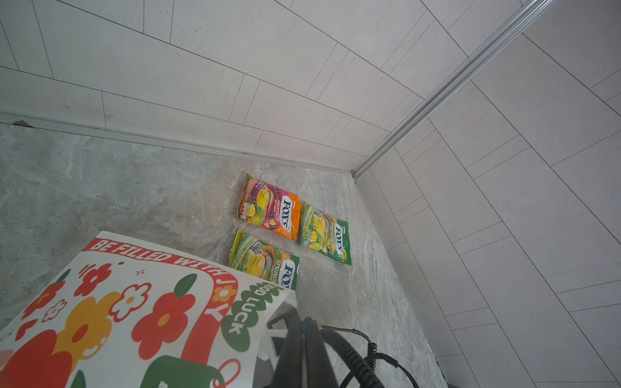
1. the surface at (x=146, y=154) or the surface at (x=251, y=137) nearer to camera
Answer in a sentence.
That would be the surface at (x=146, y=154).
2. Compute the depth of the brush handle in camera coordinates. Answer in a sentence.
I don't see any brush handle in this image.
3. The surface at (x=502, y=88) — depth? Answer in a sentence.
It's about 56.1 cm away.
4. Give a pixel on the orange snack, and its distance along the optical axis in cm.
(x=268, y=209), 53.2 cm
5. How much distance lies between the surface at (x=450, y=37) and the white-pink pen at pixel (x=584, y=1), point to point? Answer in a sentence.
I can't see the white-pink pen here.
